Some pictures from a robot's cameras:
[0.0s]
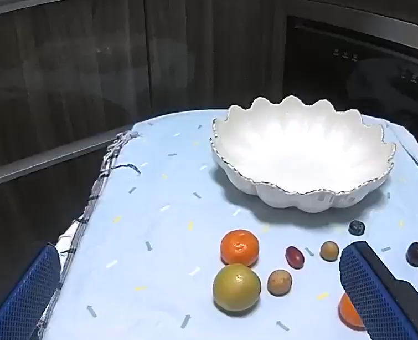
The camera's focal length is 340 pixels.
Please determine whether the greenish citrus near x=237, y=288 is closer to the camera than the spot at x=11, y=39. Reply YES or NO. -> YES
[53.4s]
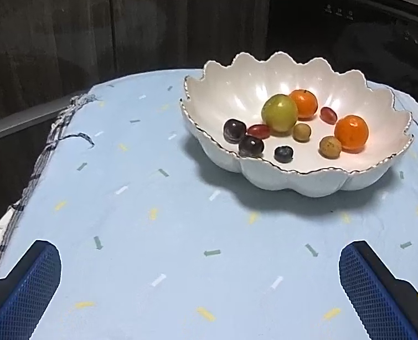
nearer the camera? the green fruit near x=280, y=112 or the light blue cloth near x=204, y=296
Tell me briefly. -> The light blue cloth is nearer the lens.
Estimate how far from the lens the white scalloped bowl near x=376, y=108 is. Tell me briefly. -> Looks like 42.4 centimeters.
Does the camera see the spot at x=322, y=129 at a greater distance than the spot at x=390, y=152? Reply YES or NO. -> YES
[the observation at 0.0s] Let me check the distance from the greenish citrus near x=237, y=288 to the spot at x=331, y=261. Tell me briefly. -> I'd say 13.7 centimeters.
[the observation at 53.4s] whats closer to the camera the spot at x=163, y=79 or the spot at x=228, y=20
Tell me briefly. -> The nearer one is the spot at x=163, y=79.
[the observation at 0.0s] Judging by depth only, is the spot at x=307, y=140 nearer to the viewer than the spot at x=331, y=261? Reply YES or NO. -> NO
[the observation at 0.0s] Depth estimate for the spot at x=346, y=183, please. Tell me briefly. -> 49.3 centimeters.
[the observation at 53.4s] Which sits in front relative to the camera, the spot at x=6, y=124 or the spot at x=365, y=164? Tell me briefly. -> The spot at x=365, y=164 is closest.
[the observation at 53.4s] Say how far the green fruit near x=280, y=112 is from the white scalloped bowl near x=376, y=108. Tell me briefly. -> I get 14.5 centimeters.
